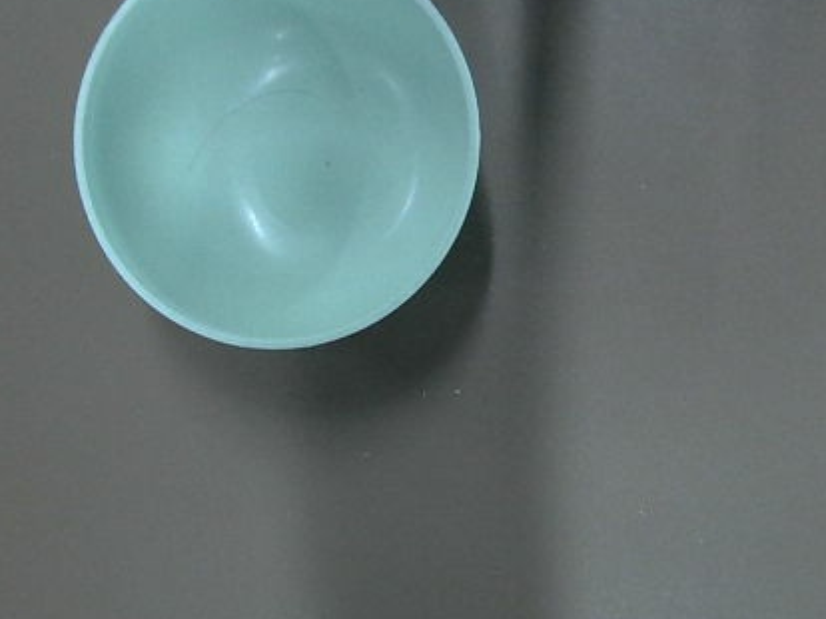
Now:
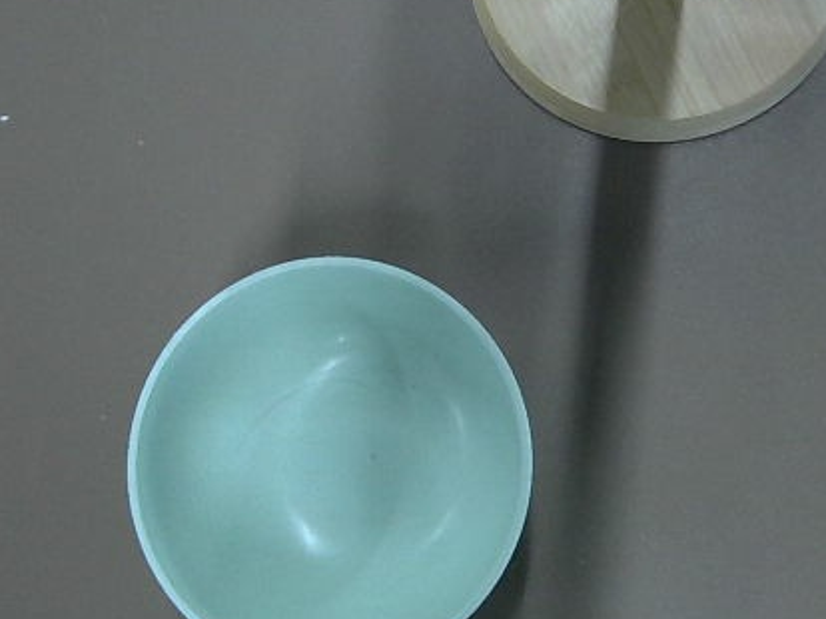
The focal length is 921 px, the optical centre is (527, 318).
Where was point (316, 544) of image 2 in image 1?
[281, 253]
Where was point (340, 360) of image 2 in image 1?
[283, 69]
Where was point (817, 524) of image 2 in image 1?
[771, 186]
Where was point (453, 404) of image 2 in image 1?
[401, 100]
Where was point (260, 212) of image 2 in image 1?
out of view
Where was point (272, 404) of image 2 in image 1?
[220, 119]
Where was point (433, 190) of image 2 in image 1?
out of view
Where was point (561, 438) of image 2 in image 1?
[513, 128]
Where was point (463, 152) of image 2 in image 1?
out of view
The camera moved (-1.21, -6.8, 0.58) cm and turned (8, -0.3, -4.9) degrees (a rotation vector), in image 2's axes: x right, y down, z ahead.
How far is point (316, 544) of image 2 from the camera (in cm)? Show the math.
Match in image 1: (281, 253)
Lens distortion: small
With the camera's turn undone = (281, 253) rotated by (-8, 0.3, 4.9) degrees = (288, 361)
Shift in y = 361 - 544 = -183 px
Pixels from centre = 361 - 318 = 43 px
Depth = (focal length * move down - pixels from centre * move ahead) / shift = (921 * (-6.8) - 43 * 0.58) / (-183) = (-6262.8 - 24.94) / (-183) = -6287.74 / (-183) = 34.4 cm
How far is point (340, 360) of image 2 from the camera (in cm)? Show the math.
Match in image 1: (283, 69)
Lens distortion: small
With the camera's turn undone = (283, 69) rotated by (-8, 0.3, 4.9) degrees = (311, 184)
Shift in y = 184 - 360 = -176 px
Pixels from centre = 184 - 318 = -134 px
Depth = (focal length * move down - pixels from centre * move ahead) / shift = (921 * (-6.8) - (-134) * 0.58) / (-176) = (-6262.8 - (-77.72)) / (-176) = -6185.08 / (-176) = 35.1 cm
